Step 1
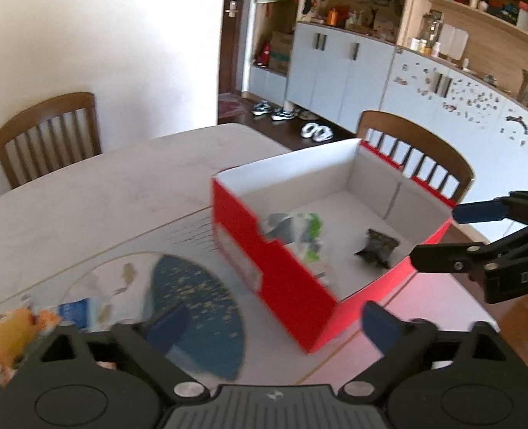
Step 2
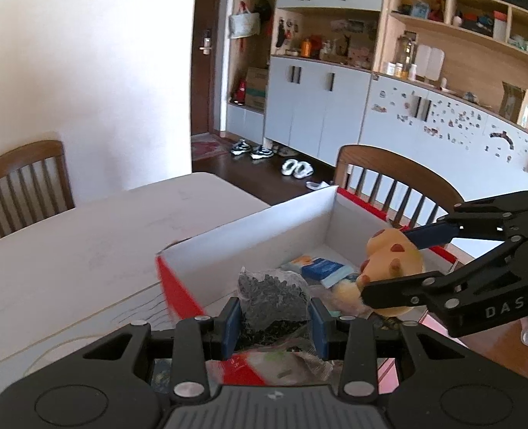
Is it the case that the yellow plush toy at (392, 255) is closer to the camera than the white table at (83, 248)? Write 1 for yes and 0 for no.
1
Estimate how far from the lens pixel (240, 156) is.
105.4 inches
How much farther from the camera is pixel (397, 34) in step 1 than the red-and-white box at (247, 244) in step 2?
46.7 inches
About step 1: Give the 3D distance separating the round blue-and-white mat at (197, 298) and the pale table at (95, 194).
11.4 inches
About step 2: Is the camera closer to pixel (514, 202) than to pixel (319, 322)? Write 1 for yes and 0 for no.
0
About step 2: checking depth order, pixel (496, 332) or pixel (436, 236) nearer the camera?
pixel (436, 236)
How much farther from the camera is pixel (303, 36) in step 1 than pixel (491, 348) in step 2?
43.6 inches
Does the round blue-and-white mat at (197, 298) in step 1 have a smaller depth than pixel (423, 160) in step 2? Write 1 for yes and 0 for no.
1
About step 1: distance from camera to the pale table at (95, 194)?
18.0 inches
